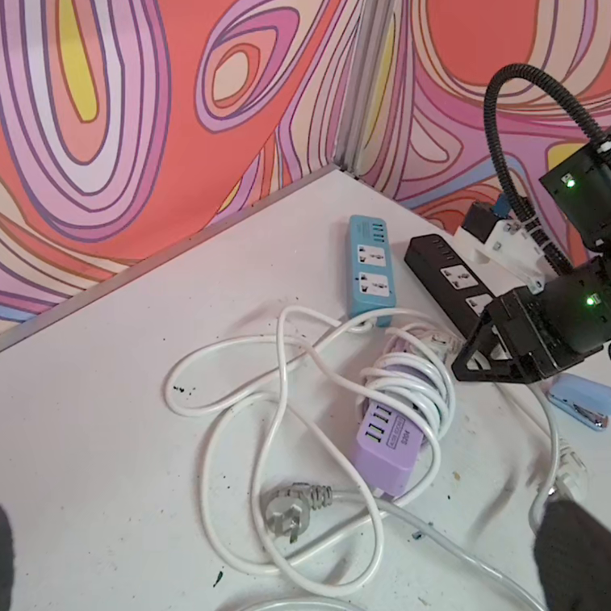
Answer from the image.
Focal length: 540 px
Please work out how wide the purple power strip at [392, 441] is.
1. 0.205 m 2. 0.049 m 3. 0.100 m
2

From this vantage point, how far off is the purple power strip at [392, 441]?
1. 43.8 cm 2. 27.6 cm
1

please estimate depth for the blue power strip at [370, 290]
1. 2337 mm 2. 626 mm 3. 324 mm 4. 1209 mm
2

